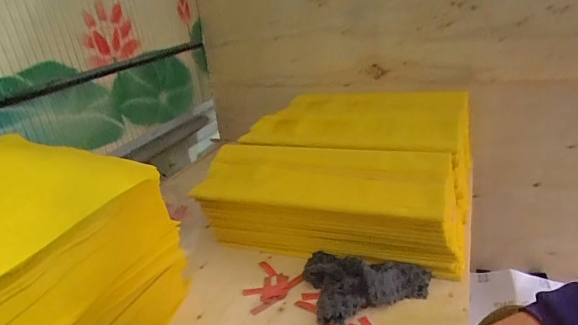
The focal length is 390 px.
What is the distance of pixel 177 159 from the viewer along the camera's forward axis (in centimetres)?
110.7

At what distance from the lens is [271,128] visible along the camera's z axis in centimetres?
71.8

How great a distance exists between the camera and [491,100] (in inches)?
32.41

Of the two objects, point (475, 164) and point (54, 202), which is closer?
point (54, 202)

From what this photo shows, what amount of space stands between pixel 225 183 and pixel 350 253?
0.698 feet

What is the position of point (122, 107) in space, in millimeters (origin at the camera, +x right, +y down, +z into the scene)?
(-345, -115, 812)

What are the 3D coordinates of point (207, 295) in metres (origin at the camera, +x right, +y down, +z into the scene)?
(-0.112, 0.183, 0.537)

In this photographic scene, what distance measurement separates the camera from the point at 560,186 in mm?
827

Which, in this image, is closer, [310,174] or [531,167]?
[310,174]

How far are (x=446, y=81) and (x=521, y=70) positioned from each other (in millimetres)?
143

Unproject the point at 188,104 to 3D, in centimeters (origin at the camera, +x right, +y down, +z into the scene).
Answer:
(-26.2, -15.2, 102.5)

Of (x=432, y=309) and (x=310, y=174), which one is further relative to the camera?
(x=310, y=174)

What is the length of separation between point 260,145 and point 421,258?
0.310m

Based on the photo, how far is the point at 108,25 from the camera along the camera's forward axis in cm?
73.9

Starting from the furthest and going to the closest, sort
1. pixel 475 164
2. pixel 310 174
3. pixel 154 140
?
pixel 154 140, pixel 475 164, pixel 310 174

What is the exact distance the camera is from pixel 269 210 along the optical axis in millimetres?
554

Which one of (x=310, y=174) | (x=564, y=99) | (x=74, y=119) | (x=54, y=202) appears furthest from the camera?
(x=564, y=99)

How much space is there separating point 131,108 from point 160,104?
0.122m

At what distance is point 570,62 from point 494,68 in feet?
0.419

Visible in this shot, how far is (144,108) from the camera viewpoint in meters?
0.880

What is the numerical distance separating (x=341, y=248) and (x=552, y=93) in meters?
0.563

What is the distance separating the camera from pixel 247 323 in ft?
1.567

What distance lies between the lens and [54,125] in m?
0.659
